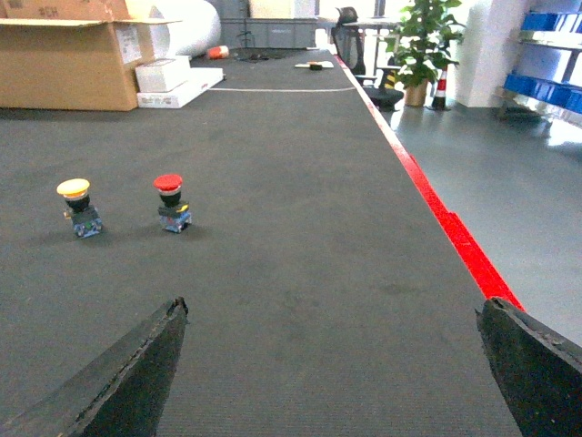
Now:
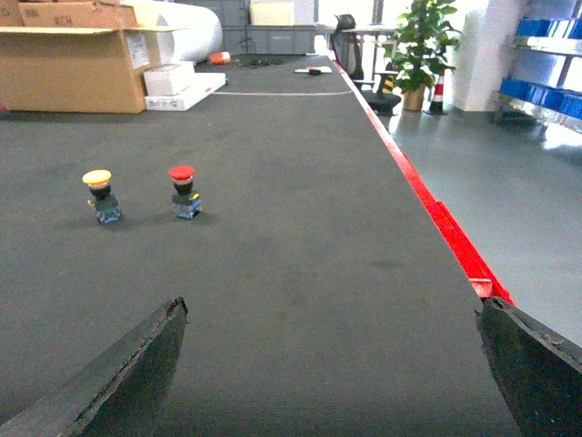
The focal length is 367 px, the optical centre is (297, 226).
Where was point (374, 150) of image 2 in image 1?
[379, 153]
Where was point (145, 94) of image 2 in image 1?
[137, 90]
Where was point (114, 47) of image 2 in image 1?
[102, 41]
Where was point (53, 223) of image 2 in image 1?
[26, 237]
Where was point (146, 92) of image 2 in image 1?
[138, 88]
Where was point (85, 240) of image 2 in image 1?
[59, 259]
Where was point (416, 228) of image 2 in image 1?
[428, 244]
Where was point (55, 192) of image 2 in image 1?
[32, 200]
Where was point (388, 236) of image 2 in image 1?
[398, 254]
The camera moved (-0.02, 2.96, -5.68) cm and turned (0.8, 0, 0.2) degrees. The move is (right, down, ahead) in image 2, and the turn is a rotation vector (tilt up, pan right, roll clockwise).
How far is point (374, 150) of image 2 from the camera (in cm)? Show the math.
In image 1: (379, 153)
Lens distortion: small
With the camera's turn undone = (379, 153) rotated by (-0.8, 0, -0.2) degrees = (379, 158)
Disparity in y = 158 − 150 = 8 px, too small to triangulate
Depth ≈ 90.8 cm
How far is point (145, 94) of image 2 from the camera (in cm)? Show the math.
In image 1: (137, 90)
Lens distortion: small
With the camera's turn undone = (137, 90) rotated by (-0.8, 0, -0.2) degrees = (137, 96)
Disparity in x = 137 − 145 = -8 px, too small to triangulate
Depth ≈ 123.3 cm
